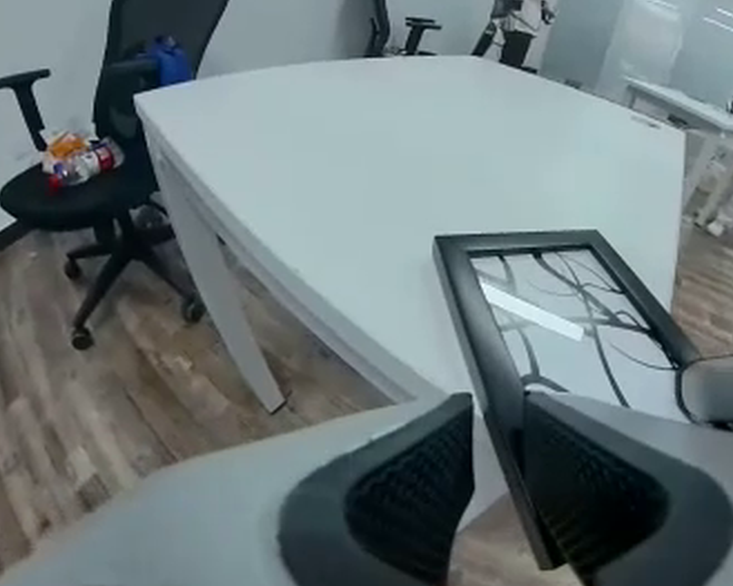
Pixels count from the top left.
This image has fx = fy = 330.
the depth at point (696, 159)?
A: 45.3 cm B: 10.1 cm C: 96.2 cm D: 21.4 cm
=> C
Straight-line distance, point (665, 163) to point (691, 288)?
A: 510.8 cm B: 1019.1 cm C: 128.3 cm D: 256.0 cm
=> C
Let me know the depth of point (197, 357).
A: 190.9 cm B: 109.1 cm
=> B
Which one is closer up, point (281, 288) or point (665, 163)?
A: point (665, 163) B: point (281, 288)
=> B
From the camera's point of view, is point (589, 170) more than 17 cm away?
A: No B: Yes
=> B
whats closer to the camera point (226, 210) or point (691, 288)
A: point (691, 288) B: point (226, 210)
=> B
